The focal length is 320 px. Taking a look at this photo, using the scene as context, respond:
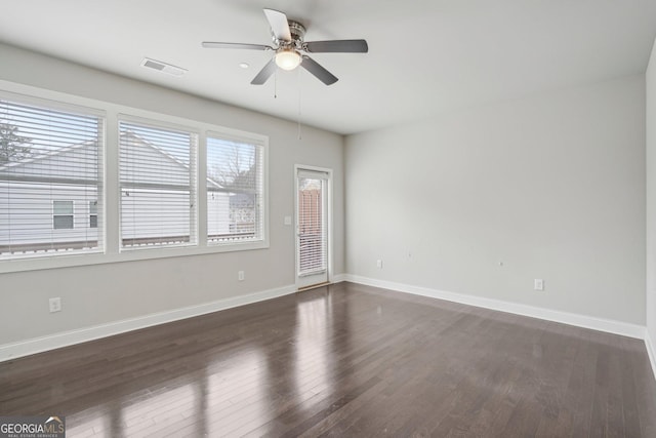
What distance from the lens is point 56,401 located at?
225 centimetres

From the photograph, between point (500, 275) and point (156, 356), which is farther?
point (500, 275)

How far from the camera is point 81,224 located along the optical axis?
3291mm

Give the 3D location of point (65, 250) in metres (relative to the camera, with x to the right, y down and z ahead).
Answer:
(-2.62, 0.32, 3.21)

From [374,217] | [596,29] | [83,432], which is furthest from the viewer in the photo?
[374,217]

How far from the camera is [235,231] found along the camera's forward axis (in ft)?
15.2

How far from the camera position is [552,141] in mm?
3898

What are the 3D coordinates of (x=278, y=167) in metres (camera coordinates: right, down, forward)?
(-0.78, -0.81, 5.07)

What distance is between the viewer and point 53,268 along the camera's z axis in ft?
10.2

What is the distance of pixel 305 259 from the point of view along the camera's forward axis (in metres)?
5.62

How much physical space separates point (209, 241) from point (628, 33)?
4.76 metres

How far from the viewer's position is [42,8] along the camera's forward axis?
2.35 m

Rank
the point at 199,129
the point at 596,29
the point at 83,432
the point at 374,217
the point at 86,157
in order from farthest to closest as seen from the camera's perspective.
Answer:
the point at 374,217 > the point at 199,129 > the point at 86,157 > the point at 596,29 > the point at 83,432

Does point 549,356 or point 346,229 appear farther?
point 346,229

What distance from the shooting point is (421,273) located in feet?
16.9

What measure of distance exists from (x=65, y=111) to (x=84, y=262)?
1.51 meters

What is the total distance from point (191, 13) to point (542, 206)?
4251 mm

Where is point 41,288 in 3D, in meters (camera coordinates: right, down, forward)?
(-2.72, 0.66, 3.05)

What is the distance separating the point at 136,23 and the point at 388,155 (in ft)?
13.1

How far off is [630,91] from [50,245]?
6.15 m

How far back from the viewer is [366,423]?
2.02 metres

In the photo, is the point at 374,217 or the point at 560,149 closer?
the point at 560,149

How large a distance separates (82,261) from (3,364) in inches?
39.9
